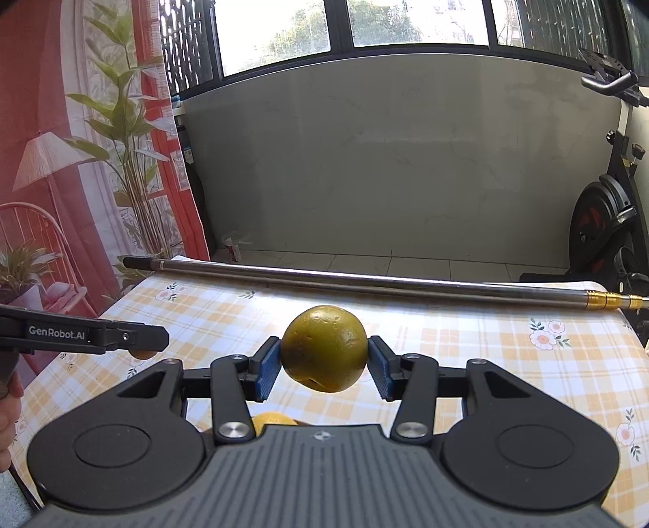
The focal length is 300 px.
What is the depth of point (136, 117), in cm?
75.1
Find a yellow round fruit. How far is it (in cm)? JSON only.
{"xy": [323, 351], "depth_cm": 11.8}
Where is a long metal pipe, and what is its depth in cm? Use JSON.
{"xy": [445, 290], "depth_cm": 40.6}
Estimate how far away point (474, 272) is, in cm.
129.6
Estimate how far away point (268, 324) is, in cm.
42.2
